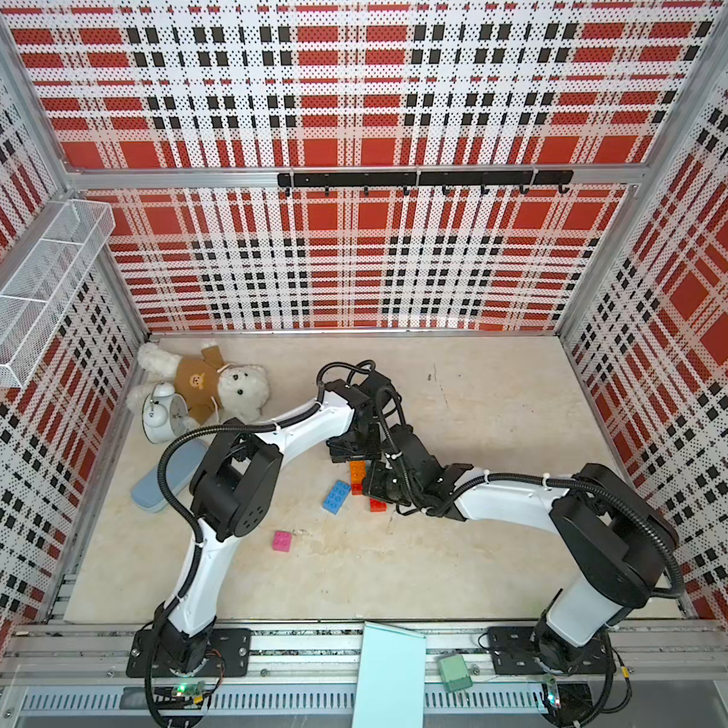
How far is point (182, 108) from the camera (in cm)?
82.6
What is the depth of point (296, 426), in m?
0.61
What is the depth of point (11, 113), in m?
0.79
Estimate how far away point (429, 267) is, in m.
1.13
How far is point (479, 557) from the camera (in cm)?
85.9
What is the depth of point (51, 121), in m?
0.84
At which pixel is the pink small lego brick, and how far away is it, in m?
(281, 539), 0.862 m
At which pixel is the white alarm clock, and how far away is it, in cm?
(164, 417), 92.8 cm
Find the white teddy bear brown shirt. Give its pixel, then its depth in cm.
(213, 390), 102.9 cm
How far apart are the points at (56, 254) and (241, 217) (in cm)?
37.9
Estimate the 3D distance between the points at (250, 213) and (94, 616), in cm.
85.5
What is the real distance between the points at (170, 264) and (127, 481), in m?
0.53
